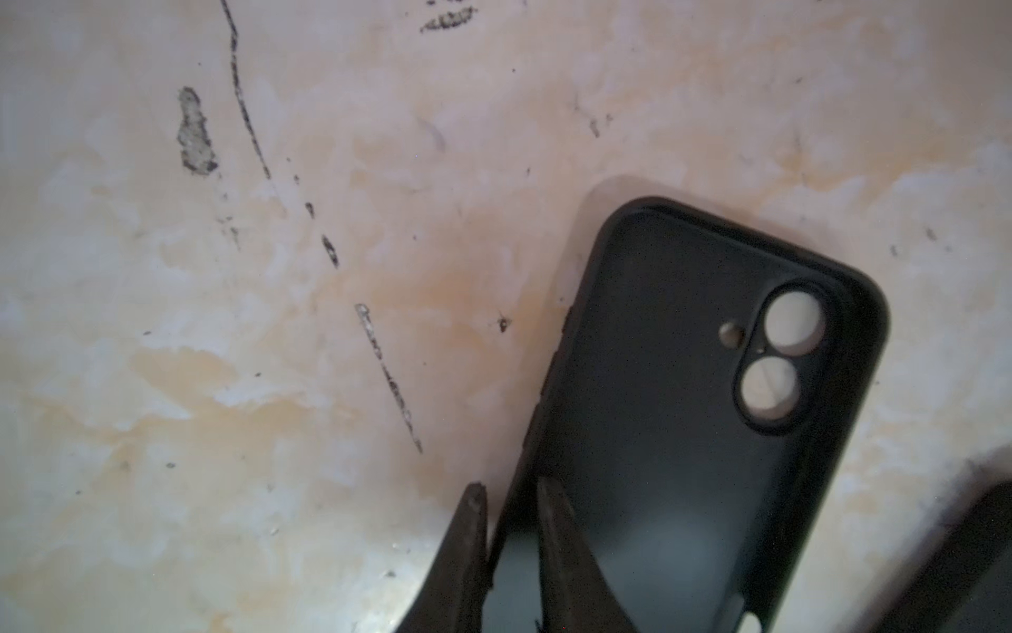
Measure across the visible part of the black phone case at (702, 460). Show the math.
Physical span ≈ 7.9 cm
Edge pixels: (540, 400), (818, 504)
Span in the image = √((818 - 540)² + (504 - 400)²) = 297 px
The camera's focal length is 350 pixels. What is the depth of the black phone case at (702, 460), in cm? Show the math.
Depth = focal length · physical span / span in the image = 350 · 7.9 / 297 = 9.3 cm
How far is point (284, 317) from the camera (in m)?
0.097
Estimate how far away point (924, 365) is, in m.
0.100
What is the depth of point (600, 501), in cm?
9.7
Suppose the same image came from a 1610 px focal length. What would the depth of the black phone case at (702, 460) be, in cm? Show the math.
Depth = focal length · physical span / span in the image = 1610 · 7.9 / 297 = 42.8 cm
